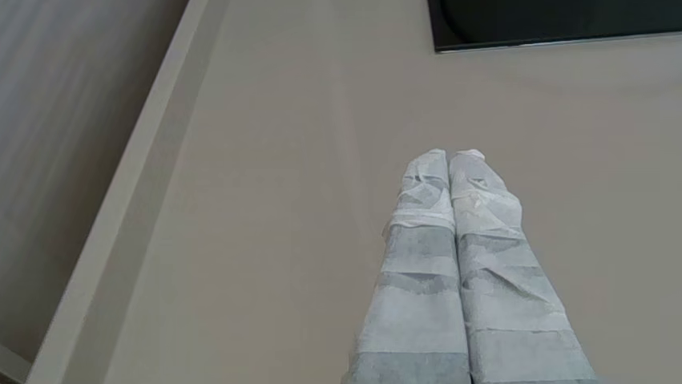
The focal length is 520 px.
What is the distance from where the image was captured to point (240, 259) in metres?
0.30

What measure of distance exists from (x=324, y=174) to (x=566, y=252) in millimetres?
152

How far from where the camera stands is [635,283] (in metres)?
0.25

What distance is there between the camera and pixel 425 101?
364 mm

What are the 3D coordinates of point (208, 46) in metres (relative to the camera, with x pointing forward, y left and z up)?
(0.435, 0.104, 0.117)

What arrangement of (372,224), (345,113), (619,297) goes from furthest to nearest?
(345,113), (372,224), (619,297)

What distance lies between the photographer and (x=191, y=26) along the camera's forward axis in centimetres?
42.4

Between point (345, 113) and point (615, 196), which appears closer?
point (615, 196)

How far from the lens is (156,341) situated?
0.28 m

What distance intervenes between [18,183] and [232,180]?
0.12m

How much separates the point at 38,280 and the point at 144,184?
79mm

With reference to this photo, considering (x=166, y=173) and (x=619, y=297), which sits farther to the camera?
(x=166, y=173)

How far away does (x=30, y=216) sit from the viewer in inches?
12.62

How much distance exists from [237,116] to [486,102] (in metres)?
0.18

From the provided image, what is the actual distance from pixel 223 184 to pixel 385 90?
0.430ft

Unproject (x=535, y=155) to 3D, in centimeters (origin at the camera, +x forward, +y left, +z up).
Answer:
(31.5, -12.2, 2.3)

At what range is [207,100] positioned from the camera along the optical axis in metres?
0.40

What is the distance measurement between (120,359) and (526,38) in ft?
1.13

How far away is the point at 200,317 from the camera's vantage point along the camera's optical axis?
0.28 metres

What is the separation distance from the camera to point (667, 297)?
0.787 ft

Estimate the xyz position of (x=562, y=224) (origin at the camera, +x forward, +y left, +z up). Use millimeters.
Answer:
(279, -124, -18)

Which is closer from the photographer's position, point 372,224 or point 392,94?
point 372,224

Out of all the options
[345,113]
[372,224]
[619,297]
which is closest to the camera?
[619,297]
